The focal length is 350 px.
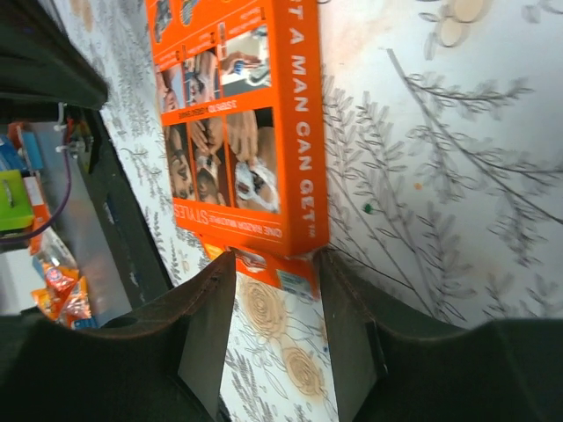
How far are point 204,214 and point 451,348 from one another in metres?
0.145

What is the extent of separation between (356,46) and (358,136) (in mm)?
31

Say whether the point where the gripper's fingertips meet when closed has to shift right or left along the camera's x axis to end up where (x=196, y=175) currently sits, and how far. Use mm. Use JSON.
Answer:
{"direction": "left", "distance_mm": 41}

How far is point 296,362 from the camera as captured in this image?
184mm

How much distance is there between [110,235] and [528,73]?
42.1 cm

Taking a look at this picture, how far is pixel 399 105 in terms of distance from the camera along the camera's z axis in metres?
0.114

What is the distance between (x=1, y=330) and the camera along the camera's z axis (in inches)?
1.31

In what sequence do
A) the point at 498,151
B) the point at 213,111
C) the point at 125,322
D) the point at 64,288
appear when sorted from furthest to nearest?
1. the point at 64,288
2. the point at 213,111
3. the point at 498,151
4. the point at 125,322

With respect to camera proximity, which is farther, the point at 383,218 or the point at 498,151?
the point at 383,218

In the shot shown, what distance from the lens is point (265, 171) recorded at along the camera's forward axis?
13.3 cm

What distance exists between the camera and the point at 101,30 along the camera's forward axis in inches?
11.85

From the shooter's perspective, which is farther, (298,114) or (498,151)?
(298,114)

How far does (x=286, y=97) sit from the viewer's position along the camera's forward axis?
12.2 cm

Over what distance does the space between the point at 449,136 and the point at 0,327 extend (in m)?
0.111

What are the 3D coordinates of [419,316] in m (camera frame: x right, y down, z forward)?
(0.032, 0.024, 0.080)

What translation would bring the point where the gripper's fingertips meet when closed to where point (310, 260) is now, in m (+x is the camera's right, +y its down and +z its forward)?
(0.014, 0.001, 0.002)

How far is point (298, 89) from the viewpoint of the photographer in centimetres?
12.5

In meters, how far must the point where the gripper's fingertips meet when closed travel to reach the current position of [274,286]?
0.032

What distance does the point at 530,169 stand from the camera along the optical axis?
3.57 inches

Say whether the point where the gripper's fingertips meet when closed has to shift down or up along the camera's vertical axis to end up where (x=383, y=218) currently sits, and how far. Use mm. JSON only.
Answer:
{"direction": "up", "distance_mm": 18}

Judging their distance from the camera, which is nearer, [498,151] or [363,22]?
[498,151]

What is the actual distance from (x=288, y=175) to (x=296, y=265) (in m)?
0.045

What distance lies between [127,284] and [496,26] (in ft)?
1.327

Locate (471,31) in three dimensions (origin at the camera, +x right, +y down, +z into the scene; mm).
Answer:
(52, -51, 94)

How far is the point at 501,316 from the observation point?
10.3 cm

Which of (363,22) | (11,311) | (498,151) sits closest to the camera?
(498,151)

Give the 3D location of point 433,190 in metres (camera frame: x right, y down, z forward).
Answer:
(0.049, -0.008, 0.111)
